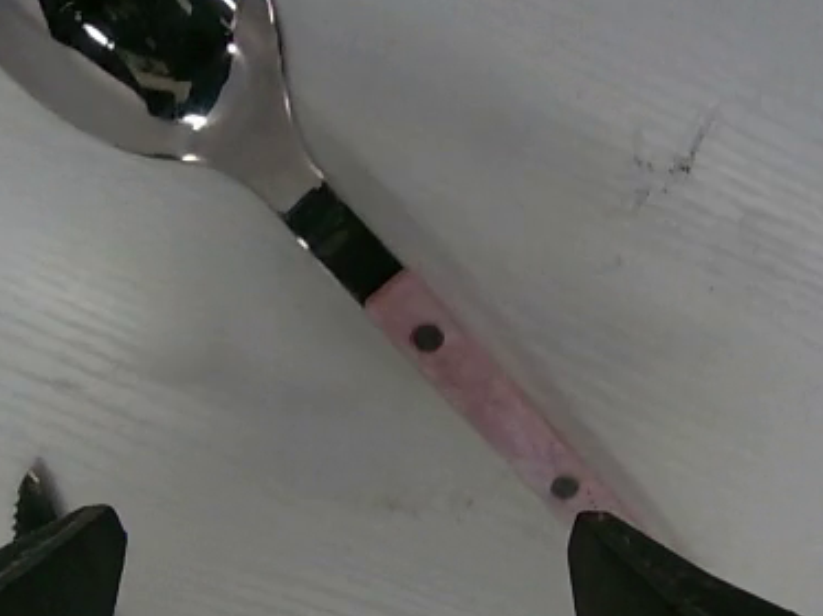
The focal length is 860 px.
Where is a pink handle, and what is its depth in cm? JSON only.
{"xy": [483, 399], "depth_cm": 17.7}
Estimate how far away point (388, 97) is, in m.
0.151
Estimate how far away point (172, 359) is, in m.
0.173
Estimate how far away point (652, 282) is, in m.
0.168
